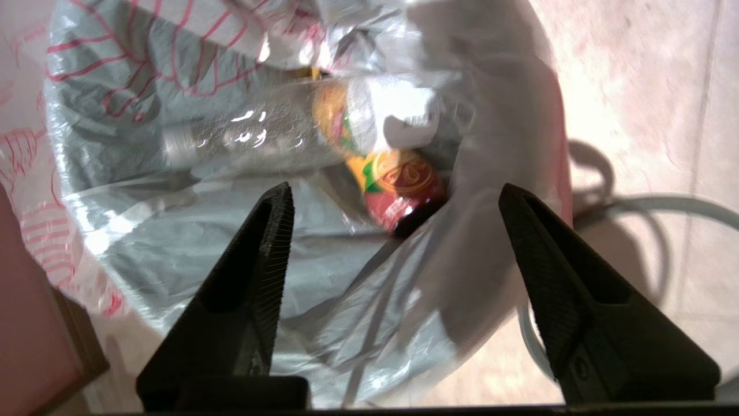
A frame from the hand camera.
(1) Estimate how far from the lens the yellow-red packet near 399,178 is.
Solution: 0.306 meters
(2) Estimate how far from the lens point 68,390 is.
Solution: 0.679 meters
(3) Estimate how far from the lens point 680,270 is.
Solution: 0.385 meters
